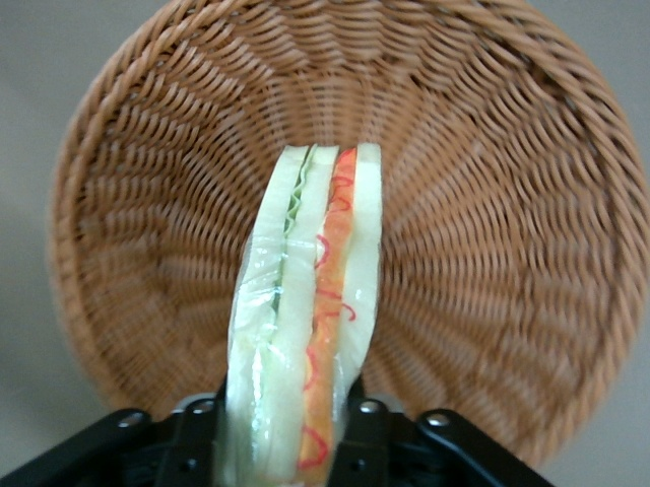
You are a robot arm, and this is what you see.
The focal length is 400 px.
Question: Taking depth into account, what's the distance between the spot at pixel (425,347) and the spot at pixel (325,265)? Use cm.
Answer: 13.2cm.

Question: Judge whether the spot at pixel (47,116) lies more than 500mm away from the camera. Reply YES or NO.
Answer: NO.

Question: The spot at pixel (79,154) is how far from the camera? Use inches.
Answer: 7.4in.

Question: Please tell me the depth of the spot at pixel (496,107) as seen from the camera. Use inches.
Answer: 7.8in.

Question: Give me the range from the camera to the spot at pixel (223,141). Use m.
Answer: 0.227m.

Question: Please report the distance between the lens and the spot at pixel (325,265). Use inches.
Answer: 5.6in.

